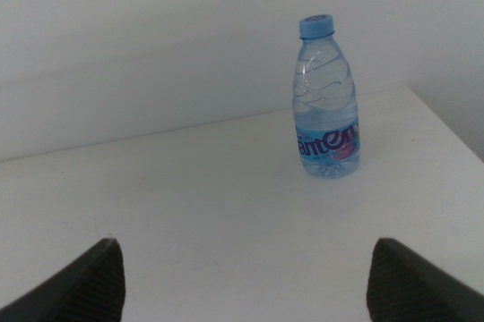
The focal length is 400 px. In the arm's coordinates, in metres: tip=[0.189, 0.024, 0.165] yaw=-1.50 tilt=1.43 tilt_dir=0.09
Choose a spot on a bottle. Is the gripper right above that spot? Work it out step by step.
Bottle: at (325, 108)
Going straight down, the gripper lands: below the image
Offset right in the image ≈ 0.079 m
Offset up in the image ≈ 0.283 m
Image right, in the arm's axes = (cos(yaw), sin(yaw)) = (cos(-1.50), sin(-1.50)) = (0.071, -0.997)
Image up, in the arm's axes = (-sin(yaw), cos(yaw)) = (0.997, 0.071)
Move = offset right × image right + offset up × image up = 0.079 × (0.071, -0.997) + 0.283 × (0.997, 0.071) = (0.288, -0.059) m
Goal = tip + move = (0.189, 0.024) + (0.288, -0.059) = (0.477, -0.035) m
Length of the move = √(0.288² + (-0.059)²) = 0.294 m
Lined up (within 0.02 m)? 0.294 ≥ 0.02, so no
